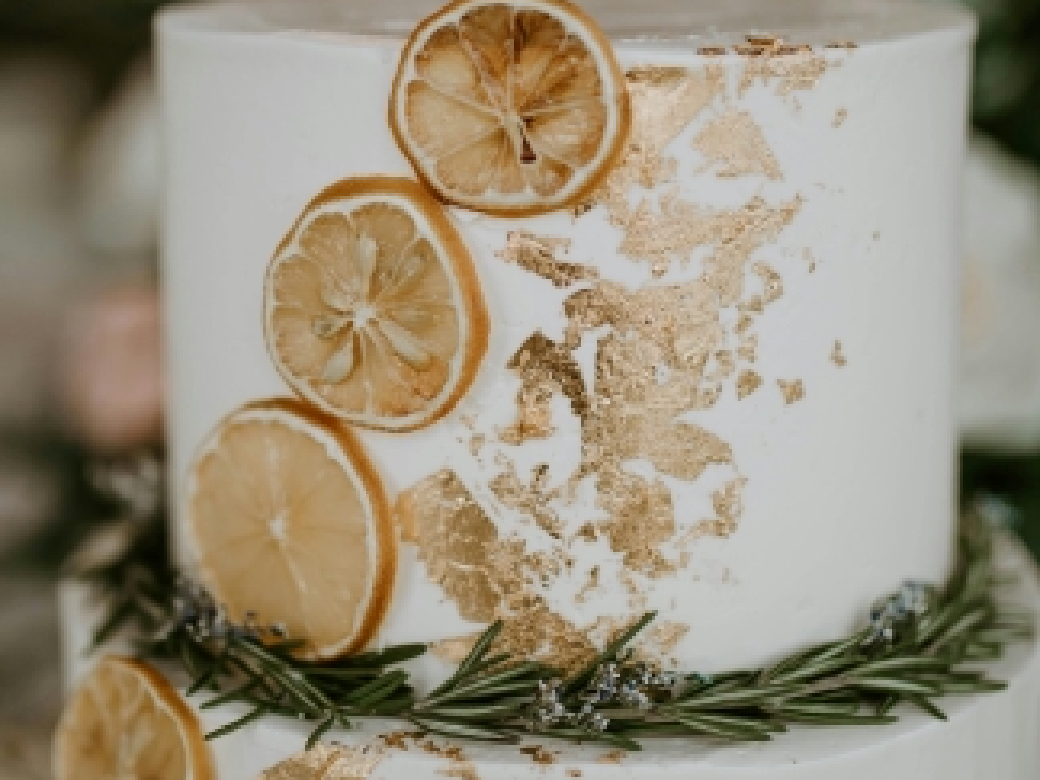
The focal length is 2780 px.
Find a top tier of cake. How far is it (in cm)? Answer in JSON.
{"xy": [621, 309], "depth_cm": 52.3}
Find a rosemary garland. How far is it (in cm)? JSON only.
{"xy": [544, 694], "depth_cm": 53.0}
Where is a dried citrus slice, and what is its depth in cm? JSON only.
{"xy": [293, 528], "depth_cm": 54.5}
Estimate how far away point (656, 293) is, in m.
0.524
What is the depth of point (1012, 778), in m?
0.574
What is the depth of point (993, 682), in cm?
55.7
